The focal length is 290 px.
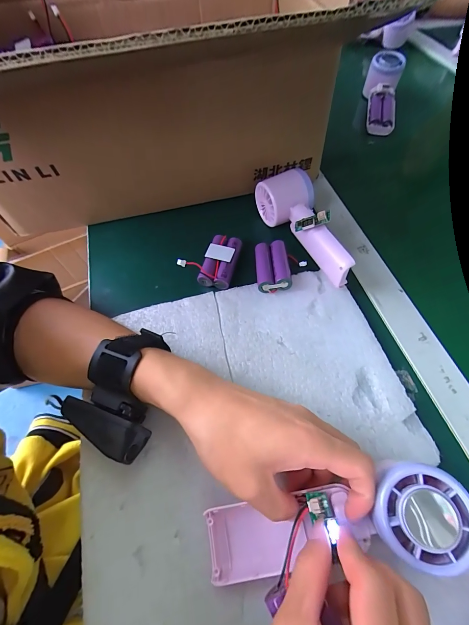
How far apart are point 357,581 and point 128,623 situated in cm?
15.3

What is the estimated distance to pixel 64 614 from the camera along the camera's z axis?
26.7 cm

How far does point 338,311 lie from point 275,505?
0.615ft

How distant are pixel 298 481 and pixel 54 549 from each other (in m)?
0.27

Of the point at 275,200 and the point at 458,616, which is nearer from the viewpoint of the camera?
the point at 458,616

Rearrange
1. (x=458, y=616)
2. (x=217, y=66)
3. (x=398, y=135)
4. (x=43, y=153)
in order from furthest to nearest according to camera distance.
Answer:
(x=398, y=135), (x=43, y=153), (x=217, y=66), (x=458, y=616)

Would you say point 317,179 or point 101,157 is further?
point 317,179

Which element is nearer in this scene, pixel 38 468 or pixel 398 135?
pixel 38 468

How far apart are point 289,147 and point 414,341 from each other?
0.28 m

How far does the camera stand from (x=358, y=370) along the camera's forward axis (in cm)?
26.7

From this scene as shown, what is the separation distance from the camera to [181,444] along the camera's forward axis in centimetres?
23.3

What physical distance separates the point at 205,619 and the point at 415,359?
268 mm

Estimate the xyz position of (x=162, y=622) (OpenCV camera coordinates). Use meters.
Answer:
(-0.046, 0.201, 0.186)

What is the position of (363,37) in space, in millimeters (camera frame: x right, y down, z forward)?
(285, -604, 645)

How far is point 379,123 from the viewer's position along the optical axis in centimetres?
48.5

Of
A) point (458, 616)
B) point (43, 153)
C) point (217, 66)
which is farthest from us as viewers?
point (43, 153)

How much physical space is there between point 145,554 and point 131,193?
1.297 ft

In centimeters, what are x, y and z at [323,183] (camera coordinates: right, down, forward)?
(13.0, -18.7, 42.5)

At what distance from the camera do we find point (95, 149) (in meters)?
0.33

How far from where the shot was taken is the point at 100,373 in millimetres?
212

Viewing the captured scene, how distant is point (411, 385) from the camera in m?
0.27

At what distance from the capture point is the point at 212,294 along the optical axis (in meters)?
0.32

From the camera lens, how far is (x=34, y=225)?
1.200 feet
